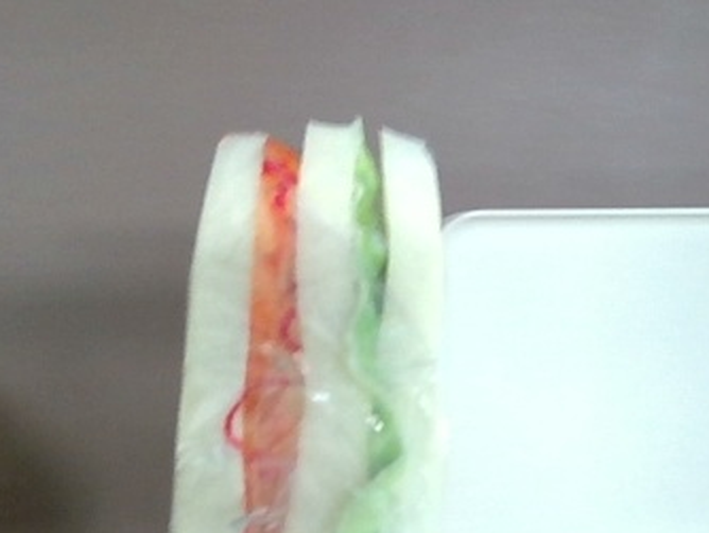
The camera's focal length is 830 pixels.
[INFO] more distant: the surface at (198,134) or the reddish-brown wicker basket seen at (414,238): Not in the image.
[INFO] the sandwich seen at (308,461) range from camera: 11.5 centimetres.
